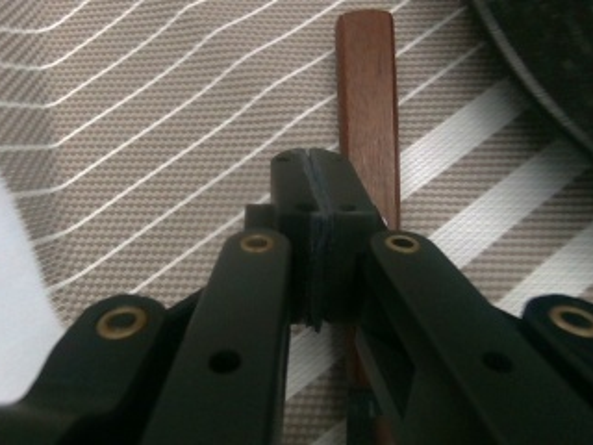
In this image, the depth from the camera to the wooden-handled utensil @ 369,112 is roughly 0.10 meters.
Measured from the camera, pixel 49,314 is 0.11 meters away.
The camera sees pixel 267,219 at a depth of 0.09 meters.
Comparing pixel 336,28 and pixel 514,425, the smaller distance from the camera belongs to pixel 514,425.
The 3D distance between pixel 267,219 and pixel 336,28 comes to 0.06 meters.
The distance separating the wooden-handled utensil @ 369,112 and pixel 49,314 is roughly 0.10 meters.
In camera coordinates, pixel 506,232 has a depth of 0.11 meters.
